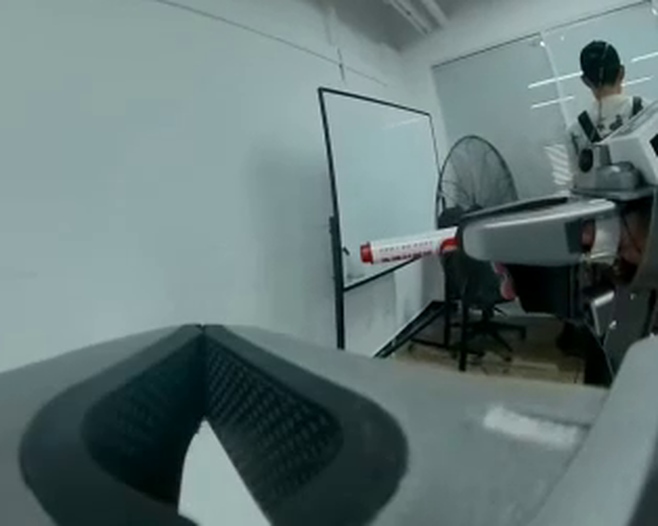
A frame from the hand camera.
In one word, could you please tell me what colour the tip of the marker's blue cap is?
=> Red
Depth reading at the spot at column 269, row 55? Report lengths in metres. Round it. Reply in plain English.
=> The camera is 1.37 metres from the spot at column 269, row 55.
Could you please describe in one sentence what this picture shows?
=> A wrist-mounted or hand-held camera looks past a grey gripper at another gripper holding a red and white marker, with a whiteboard, a black fan and a person seen from behind in a white-walled room.
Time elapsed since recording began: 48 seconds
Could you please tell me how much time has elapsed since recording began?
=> 48 seconds have elapsed since recording began.
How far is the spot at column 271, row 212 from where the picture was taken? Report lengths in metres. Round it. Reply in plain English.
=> Its depth is about 1.44 metres.
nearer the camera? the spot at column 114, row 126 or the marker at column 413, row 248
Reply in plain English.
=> The marker at column 413, row 248, I think.
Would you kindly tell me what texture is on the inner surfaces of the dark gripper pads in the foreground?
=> A grid of small bumps
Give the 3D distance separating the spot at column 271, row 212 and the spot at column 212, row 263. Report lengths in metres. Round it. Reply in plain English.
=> Somewhere around 0.39 metres.
